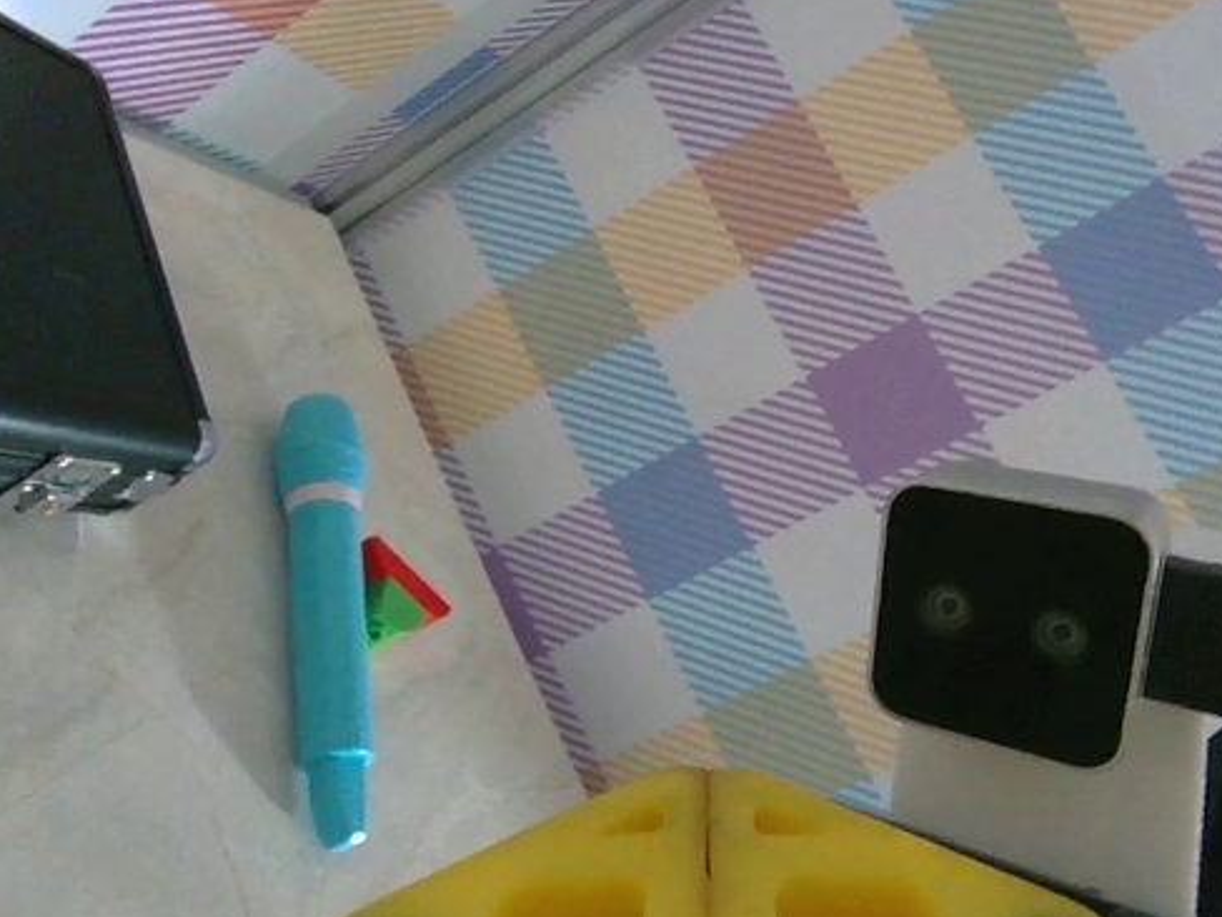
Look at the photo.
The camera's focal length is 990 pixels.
Is the teal pen more than 3 in wide, edge to edge? (Y/N) N
How far apart, point to point, are the teal pen at pixel x=326, y=617 and the red-green block at pixel x=401, y=597? 2.2 in
Need depth of the red-green block from the camera. 20.3 in
